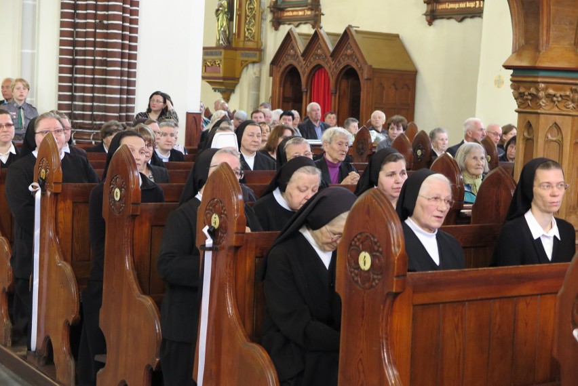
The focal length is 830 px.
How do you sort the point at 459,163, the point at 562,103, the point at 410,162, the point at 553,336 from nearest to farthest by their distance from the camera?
the point at 553,336
the point at 562,103
the point at 459,163
the point at 410,162

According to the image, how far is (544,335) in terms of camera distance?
10.6ft

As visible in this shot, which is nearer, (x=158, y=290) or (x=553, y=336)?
(x=553, y=336)

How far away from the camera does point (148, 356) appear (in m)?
4.12

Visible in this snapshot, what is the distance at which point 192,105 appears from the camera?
10984 mm

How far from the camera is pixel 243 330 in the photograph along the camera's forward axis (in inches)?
137

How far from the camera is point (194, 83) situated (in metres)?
10.9

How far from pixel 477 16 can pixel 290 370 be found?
38.4 feet

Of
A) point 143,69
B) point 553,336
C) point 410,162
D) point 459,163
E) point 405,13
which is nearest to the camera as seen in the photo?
point 553,336

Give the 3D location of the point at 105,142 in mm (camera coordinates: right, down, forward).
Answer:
(-1489, -407, 6762)

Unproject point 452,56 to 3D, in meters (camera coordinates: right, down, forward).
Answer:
(2.86, -2.38, 14.54)

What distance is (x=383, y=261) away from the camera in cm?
261

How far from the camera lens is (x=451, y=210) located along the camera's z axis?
555 centimetres

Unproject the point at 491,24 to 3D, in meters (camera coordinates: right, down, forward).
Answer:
(3.09, -2.58, 12.73)

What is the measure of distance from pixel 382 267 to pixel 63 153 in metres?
3.55

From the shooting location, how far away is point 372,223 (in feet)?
8.70

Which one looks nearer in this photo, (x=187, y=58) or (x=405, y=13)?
(x=187, y=58)

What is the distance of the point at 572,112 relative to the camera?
14.1 feet

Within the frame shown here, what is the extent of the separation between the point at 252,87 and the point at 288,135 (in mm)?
11272

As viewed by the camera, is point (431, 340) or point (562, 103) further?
point (562, 103)

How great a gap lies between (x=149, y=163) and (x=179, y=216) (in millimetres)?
2429

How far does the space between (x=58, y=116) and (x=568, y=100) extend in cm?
345

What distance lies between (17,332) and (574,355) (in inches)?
168
